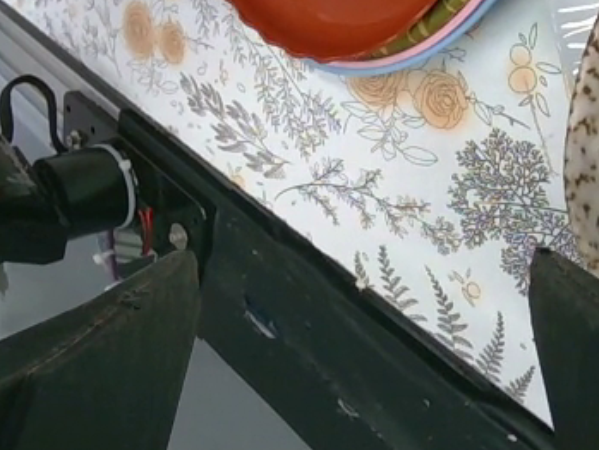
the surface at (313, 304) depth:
40.9 cm
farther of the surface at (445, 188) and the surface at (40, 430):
the surface at (445, 188)
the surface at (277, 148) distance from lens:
39.1 cm
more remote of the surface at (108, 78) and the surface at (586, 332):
the surface at (108, 78)
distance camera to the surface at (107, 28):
49.8 cm
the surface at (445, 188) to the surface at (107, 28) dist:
30.8 cm
